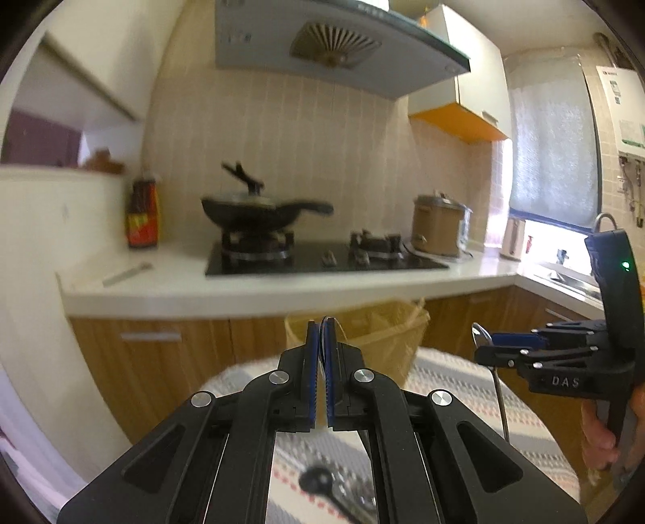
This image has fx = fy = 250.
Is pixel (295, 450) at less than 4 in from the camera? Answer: No
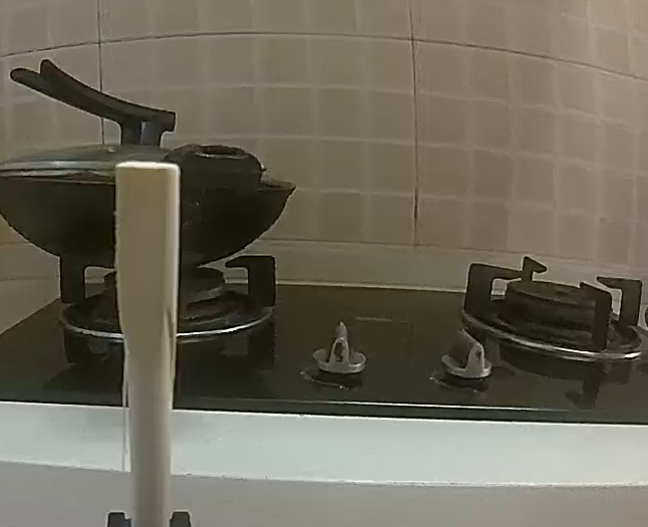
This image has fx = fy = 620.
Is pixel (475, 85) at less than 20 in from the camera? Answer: No
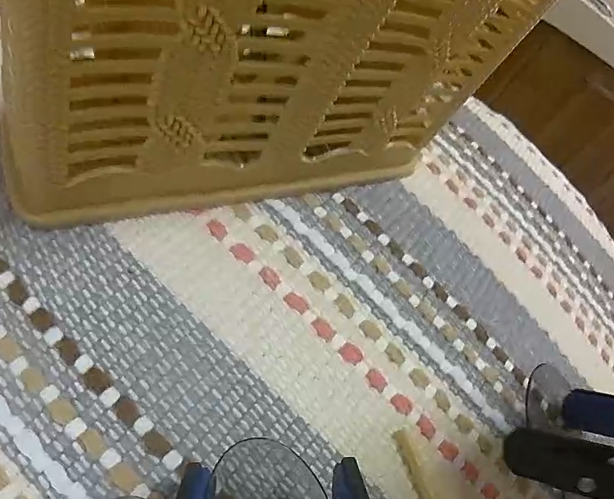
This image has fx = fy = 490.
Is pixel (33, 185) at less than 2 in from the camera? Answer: No
